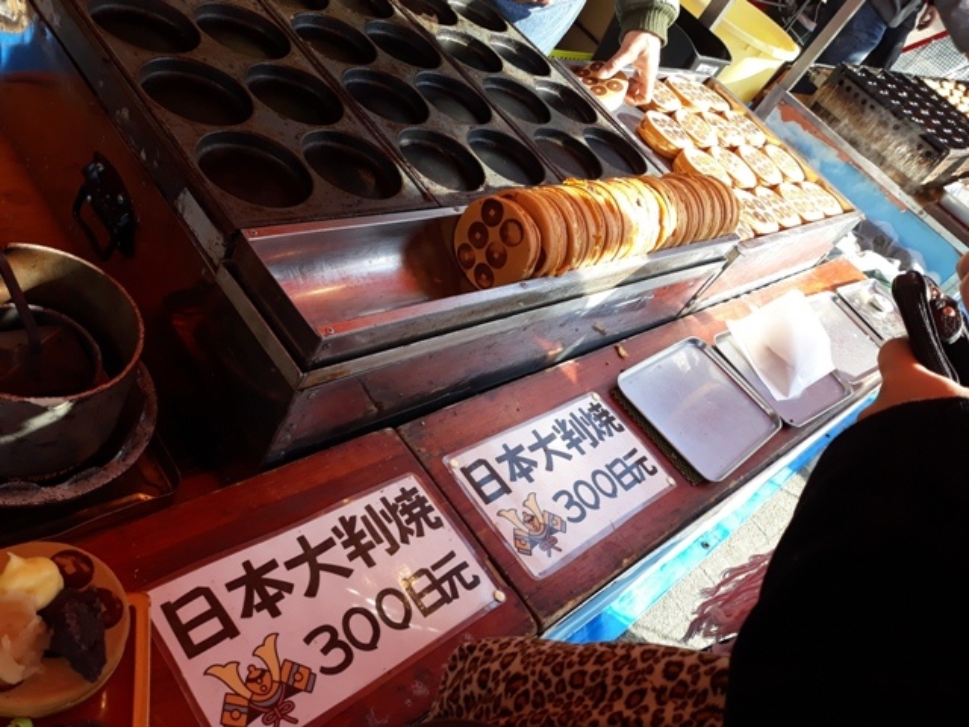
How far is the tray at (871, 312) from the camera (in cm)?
166.4
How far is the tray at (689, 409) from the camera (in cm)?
108.7
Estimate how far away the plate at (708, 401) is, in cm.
108.7
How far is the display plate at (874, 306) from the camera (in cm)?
166.4
